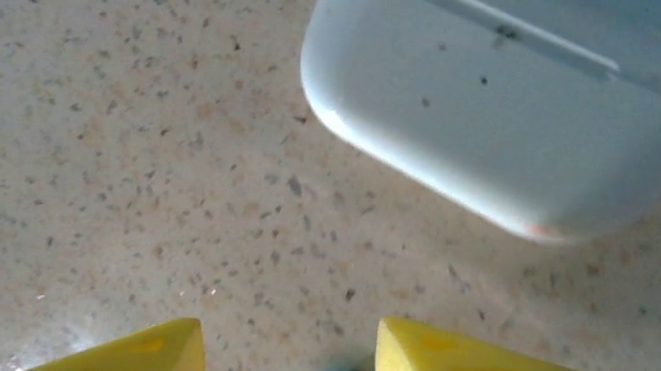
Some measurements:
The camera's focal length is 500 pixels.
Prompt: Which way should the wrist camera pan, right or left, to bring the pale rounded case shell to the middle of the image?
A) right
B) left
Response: A

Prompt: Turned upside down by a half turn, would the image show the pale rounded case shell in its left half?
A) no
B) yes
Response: B

